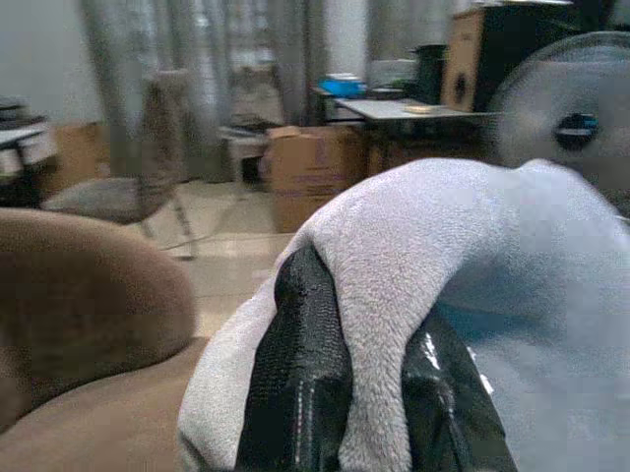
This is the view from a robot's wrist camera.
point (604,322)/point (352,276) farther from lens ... Point (604,322)
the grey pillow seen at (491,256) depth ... 8.4 centimeters
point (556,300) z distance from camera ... 9.9 centimeters
